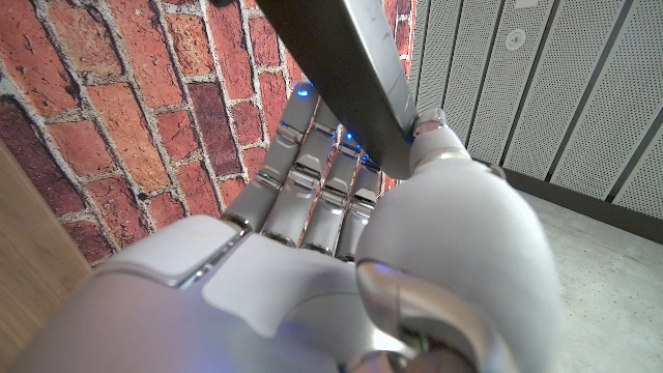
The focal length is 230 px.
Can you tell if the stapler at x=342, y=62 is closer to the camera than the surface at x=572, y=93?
yes

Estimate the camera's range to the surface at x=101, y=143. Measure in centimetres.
The depth is 39.8 cm.

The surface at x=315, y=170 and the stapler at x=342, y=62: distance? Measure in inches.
2.0 in or so.

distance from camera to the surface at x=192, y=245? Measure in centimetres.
The surface at x=192, y=245 sits about 6.7 cm away.

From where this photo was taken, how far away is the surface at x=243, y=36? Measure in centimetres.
Close to 44.8 cm.

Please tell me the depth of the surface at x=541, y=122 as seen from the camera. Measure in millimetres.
999 mm or so.

